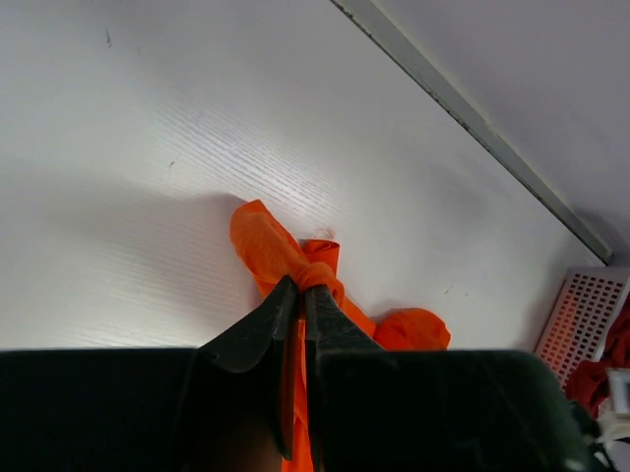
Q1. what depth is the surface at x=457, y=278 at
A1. About 53.0 cm

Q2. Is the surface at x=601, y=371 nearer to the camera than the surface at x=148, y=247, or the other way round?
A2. The surface at x=148, y=247

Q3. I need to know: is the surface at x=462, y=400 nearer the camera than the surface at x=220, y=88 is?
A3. Yes

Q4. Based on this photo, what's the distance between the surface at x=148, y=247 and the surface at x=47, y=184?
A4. About 8.0 cm

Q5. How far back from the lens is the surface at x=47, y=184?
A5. About 26.4 cm

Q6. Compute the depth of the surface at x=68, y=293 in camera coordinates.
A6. About 28.5 cm

